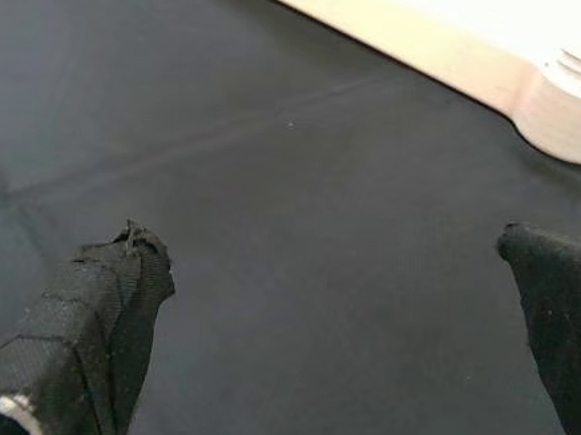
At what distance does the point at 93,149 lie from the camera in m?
0.200

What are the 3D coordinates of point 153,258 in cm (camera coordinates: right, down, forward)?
(-2.4, 0.7, 9.4)

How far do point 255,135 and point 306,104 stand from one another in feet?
0.124

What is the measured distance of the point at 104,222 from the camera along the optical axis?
17.4 centimetres

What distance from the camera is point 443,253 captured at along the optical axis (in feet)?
0.618

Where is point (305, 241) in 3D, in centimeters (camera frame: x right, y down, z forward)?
(0.5, 0.8, 18.3)

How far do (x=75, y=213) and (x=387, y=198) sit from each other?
111 millimetres

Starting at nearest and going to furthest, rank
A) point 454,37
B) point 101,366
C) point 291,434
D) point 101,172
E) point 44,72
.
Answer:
point 101,366
point 291,434
point 101,172
point 44,72
point 454,37

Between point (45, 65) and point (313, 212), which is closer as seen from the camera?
point (313, 212)

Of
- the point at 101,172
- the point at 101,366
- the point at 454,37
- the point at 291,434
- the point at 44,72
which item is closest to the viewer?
the point at 101,366

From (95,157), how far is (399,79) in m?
0.162

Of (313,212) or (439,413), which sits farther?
(313,212)

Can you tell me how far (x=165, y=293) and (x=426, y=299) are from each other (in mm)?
96

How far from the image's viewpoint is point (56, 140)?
0.659 ft

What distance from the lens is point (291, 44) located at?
292 millimetres

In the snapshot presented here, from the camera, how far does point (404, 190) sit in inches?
8.36

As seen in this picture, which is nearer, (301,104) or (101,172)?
(101,172)

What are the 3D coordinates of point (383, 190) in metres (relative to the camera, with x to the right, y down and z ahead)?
(0.036, -0.011, 0.210)

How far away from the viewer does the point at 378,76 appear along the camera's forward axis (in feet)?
0.915

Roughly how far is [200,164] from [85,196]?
0.043 metres

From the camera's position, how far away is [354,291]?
0.170m

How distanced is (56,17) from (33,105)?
85 millimetres

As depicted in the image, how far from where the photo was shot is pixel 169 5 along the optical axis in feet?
1.004
